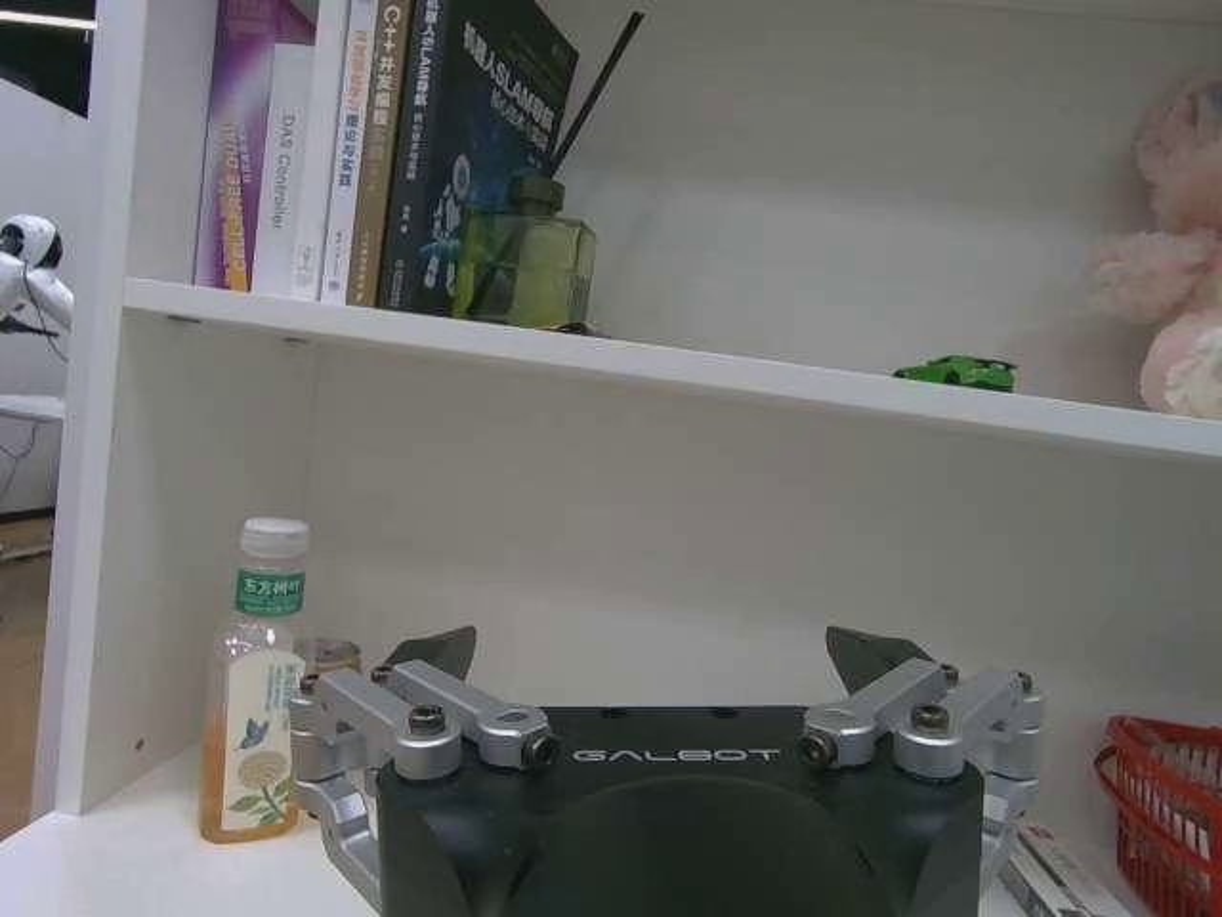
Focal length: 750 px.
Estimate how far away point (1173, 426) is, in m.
0.383
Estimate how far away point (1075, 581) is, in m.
0.618
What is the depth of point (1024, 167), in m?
0.598
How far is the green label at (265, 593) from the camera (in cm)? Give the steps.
True span ≈ 3.8 cm
Edge pixels: (238, 591), (302, 596)
Apparent span = sqrt((302 - 238)^2 + (596 - 591)^2) = 64 px
Depth = focal length * true span / apparent span = 750 * 3.8 / 64 = 44.5 cm
